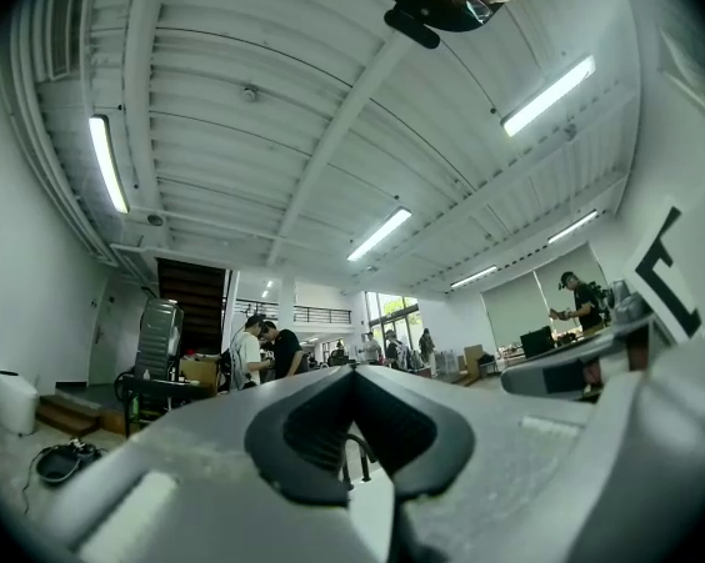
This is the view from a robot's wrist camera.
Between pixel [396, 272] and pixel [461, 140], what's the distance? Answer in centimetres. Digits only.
289.9
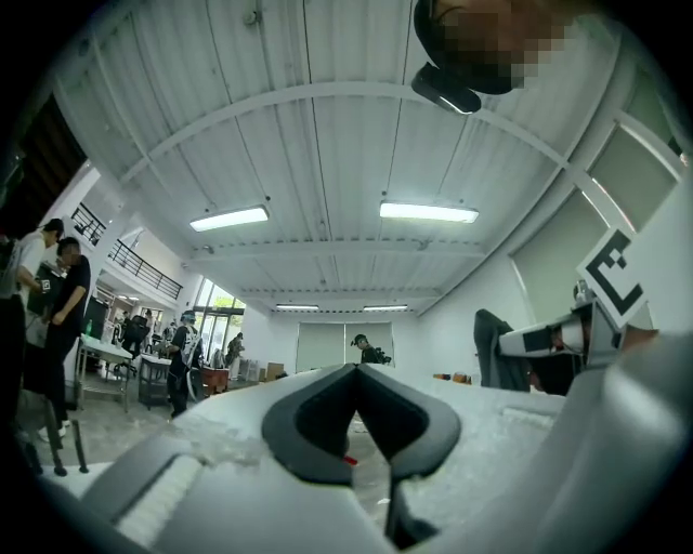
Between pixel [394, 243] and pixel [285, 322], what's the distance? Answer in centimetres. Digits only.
446.2
